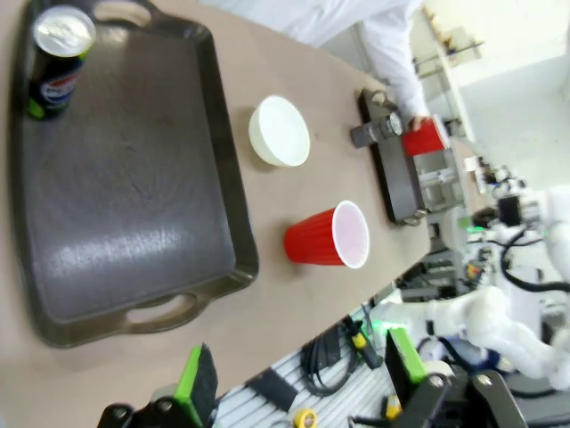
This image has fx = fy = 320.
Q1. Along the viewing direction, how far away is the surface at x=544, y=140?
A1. around 3878 millimetres

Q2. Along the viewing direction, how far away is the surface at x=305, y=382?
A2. around 723 millimetres

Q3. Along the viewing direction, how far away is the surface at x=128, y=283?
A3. around 322 millimetres

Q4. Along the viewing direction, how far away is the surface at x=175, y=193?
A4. around 386 millimetres

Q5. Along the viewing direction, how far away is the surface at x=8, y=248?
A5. around 225 millimetres

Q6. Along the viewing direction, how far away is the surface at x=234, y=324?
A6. around 432 millimetres

